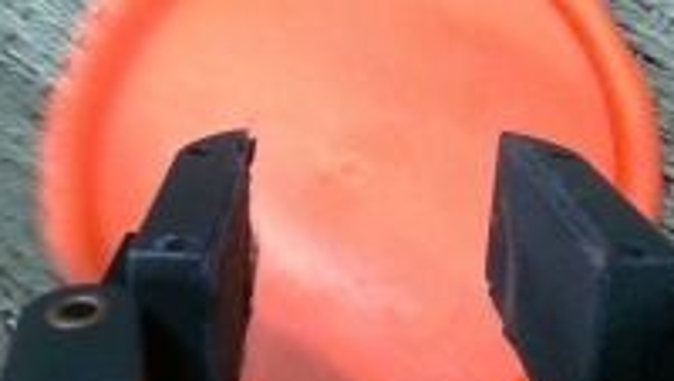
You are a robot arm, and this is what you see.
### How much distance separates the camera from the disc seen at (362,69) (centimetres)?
Looks like 19.7 cm.

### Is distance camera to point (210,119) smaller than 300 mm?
Yes

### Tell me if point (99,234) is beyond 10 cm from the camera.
Yes

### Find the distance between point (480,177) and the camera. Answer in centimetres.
The camera is 18.9 cm from point (480,177).

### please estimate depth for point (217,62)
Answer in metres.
0.206 m, roughly.

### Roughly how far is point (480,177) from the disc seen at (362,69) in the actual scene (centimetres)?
Roughly 4.2 cm in a straight line.

